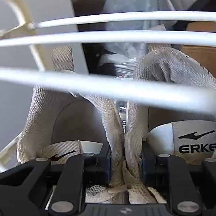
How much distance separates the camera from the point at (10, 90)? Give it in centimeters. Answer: About 51.6 centimeters
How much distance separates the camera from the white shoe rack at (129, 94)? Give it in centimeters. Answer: About 8.0 centimeters
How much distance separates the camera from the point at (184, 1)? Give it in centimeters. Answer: About 62.9 centimeters
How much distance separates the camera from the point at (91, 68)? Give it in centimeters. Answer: About 79.9 centimeters
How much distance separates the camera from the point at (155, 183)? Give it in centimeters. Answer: About 9.0 centimeters
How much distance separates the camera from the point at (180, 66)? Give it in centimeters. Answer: About 14.0 centimeters
